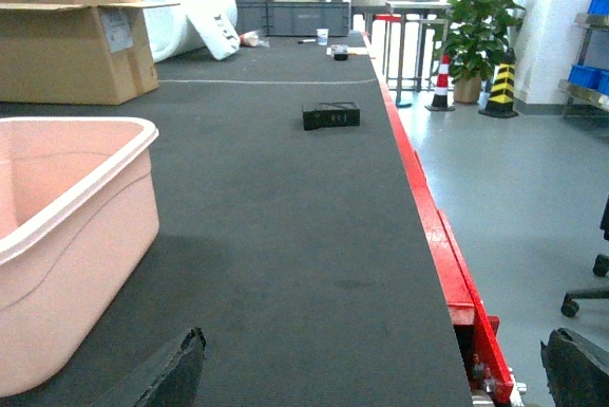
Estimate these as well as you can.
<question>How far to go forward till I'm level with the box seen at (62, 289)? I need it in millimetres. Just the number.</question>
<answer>197</answer>
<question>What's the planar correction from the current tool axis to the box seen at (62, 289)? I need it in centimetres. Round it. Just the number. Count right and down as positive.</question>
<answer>(-23, 13)</answer>
